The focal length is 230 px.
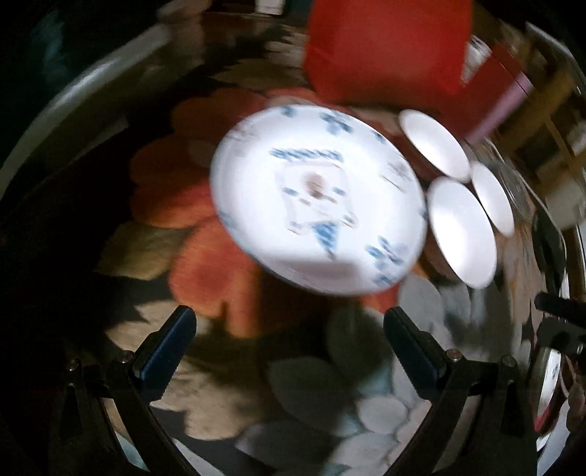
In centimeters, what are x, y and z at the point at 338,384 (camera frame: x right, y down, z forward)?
(3.8, 11.4, 15.5)

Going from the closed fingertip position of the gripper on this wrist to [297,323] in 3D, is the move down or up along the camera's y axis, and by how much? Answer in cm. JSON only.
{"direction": "down", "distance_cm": 2.7}

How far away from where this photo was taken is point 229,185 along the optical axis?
0.547 feet

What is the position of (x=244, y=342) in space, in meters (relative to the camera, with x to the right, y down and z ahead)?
(-0.036, 0.074, 0.156)

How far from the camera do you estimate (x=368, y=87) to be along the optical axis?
9.17 inches

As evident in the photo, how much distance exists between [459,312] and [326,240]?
18.0 centimetres

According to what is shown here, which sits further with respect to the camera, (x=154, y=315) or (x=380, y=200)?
(x=380, y=200)

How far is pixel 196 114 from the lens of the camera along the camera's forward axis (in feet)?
0.717

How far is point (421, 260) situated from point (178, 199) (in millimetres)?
243

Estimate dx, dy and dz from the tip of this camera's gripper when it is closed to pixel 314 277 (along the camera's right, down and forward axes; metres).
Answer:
(0.016, -0.011, 0.027)

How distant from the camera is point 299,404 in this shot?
145 millimetres

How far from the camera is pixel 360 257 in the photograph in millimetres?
184

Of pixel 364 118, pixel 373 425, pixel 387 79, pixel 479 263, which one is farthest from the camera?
pixel 364 118

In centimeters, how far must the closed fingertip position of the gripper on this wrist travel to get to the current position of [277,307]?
4.2

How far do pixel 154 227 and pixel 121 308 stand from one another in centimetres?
7.7

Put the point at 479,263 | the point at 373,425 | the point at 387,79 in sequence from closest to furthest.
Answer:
the point at 373,425 → the point at 479,263 → the point at 387,79

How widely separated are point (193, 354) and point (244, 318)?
1.99 inches

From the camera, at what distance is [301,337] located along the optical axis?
6.47 inches

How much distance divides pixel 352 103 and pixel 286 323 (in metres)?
0.295

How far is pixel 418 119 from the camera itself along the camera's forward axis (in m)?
0.228

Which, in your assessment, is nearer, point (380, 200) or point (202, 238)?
point (202, 238)

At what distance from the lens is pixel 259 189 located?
0.187m

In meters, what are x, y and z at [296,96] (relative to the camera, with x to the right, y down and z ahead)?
(0.006, -0.198, 0.258)

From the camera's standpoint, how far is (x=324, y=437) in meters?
0.136

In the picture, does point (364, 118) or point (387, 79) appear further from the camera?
point (364, 118)

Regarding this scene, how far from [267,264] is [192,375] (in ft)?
0.349

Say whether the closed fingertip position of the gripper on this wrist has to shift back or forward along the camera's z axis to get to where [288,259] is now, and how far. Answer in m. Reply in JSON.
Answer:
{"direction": "forward", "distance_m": 0.041}
